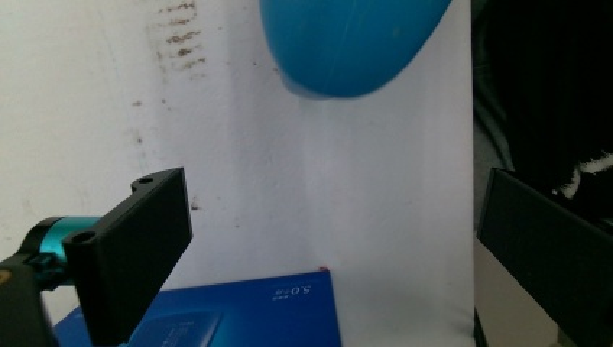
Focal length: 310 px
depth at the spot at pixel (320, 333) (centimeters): 22.1
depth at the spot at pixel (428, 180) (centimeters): 28.7
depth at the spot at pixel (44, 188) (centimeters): 28.6
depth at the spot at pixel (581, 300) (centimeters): 6.7
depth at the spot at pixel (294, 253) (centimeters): 30.1
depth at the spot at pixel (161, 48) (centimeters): 26.0
